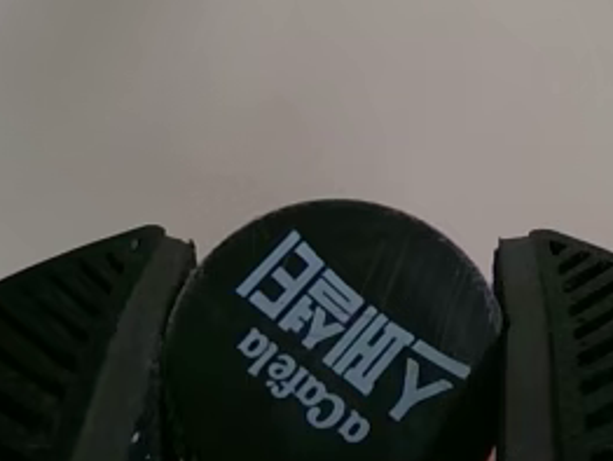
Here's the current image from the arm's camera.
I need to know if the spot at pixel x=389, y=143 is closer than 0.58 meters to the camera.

Yep

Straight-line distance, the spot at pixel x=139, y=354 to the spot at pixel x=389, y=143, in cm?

23.7

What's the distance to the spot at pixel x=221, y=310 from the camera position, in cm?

10.7

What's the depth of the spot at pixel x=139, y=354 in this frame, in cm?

10.1

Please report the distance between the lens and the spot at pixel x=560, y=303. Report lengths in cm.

10.5

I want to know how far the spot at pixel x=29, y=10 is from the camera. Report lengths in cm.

36.0

